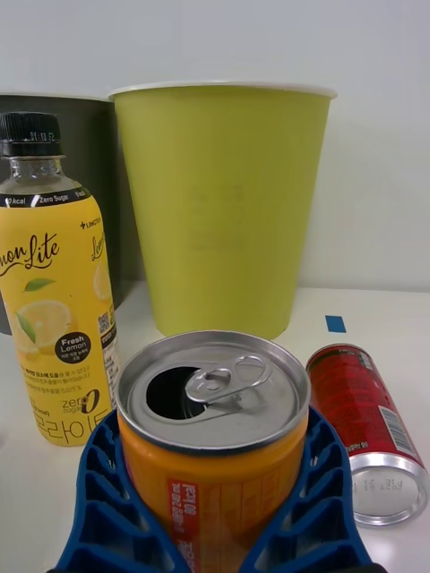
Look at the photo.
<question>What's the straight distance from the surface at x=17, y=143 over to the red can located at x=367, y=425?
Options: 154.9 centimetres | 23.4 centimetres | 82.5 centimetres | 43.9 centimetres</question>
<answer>23.4 centimetres</answer>
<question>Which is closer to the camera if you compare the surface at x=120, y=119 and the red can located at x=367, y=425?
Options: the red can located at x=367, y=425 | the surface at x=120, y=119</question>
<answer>the red can located at x=367, y=425</answer>
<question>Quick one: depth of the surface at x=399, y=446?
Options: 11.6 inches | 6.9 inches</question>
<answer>6.9 inches</answer>
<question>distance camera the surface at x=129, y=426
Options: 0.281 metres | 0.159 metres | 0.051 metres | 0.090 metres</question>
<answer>0.090 metres</answer>
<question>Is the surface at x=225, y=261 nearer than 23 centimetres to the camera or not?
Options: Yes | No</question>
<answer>No</answer>
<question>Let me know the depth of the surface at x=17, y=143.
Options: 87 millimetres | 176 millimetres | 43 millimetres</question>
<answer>176 millimetres</answer>
